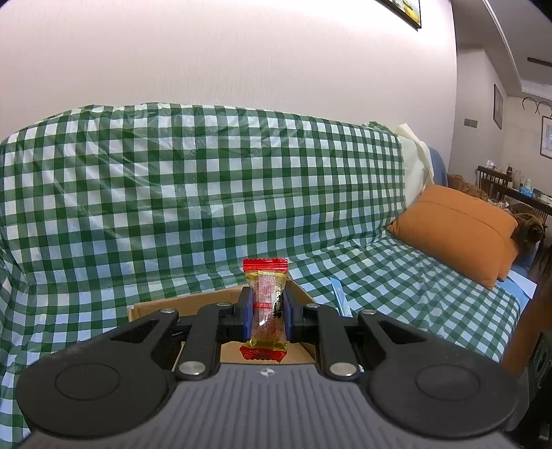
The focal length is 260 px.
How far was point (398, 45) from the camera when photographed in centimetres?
96.1

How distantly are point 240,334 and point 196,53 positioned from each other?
2.637 feet

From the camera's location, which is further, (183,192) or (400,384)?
(183,192)

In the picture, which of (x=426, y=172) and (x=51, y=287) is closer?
(x=51, y=287)

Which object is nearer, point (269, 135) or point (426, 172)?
point (269, 135)

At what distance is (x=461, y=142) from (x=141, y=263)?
10.279ft

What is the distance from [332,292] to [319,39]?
0.903 meters

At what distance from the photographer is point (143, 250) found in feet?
1.823

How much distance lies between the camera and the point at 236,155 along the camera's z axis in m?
0.641

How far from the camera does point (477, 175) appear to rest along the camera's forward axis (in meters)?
2.092

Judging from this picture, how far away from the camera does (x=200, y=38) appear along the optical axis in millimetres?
601

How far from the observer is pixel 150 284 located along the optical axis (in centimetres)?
56.0

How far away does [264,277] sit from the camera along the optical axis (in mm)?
158

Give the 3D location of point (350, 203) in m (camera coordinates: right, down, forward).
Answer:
(0.278, -0.095, 0.848)

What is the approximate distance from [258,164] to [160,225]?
0.987 ft

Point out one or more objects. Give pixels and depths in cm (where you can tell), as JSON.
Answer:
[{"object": "open cardboard box", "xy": [152, 307]}, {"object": "orange cushion", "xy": [455, 231], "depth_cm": 78.8}]

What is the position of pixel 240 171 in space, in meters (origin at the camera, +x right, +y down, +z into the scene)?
(-0.073, -0.155, 0.655)

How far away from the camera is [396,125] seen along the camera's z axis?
112.7 centimetres
